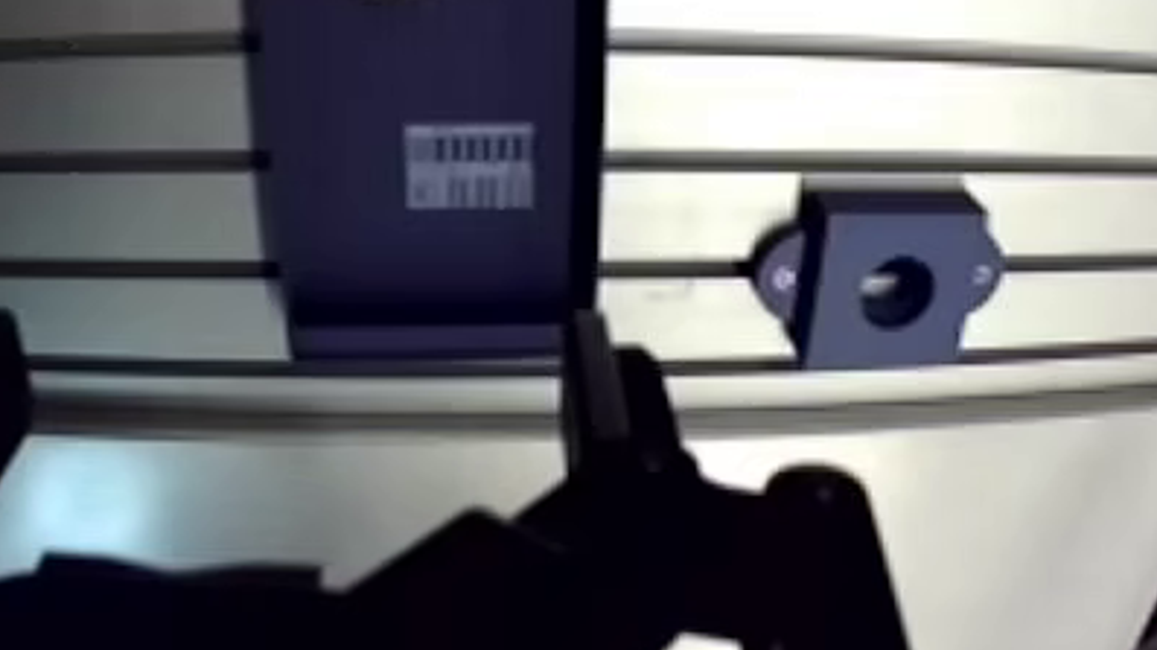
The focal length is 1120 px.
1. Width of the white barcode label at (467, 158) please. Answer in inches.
1.3 in.
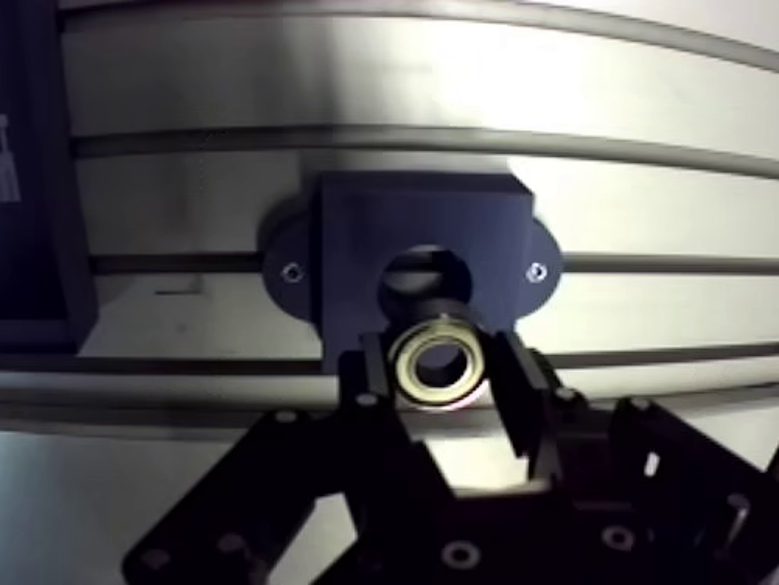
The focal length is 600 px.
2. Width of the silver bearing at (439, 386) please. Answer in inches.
1.0 in.
